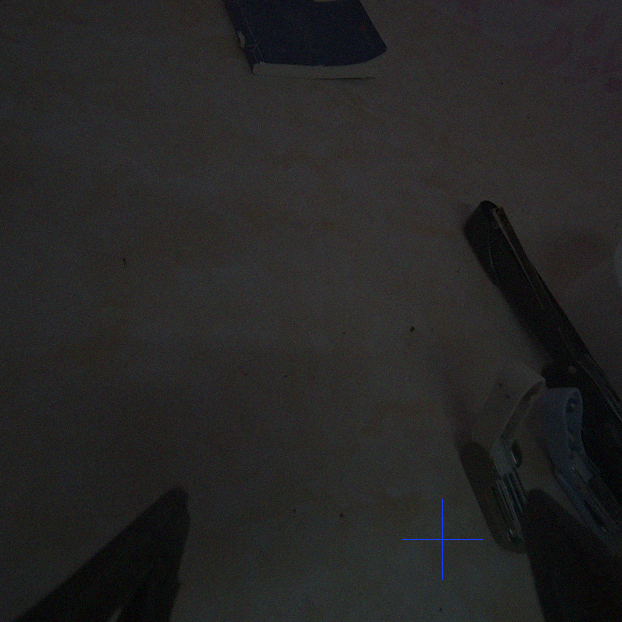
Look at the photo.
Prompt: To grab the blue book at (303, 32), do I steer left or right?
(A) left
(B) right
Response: A

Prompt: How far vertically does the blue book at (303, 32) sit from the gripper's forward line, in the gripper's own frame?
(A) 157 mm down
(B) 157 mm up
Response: B

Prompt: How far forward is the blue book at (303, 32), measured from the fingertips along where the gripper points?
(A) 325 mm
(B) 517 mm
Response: A

